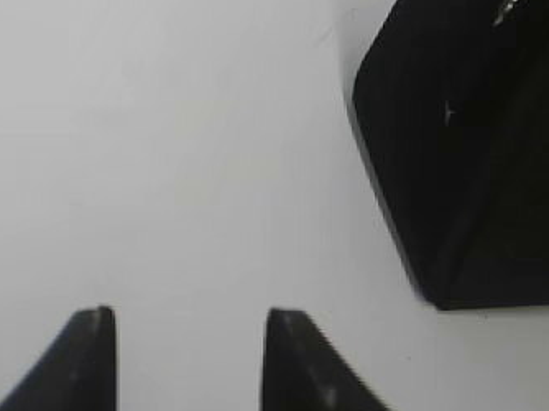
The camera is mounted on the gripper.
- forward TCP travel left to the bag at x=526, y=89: 20.6 centimeters.
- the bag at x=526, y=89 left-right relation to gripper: Right.
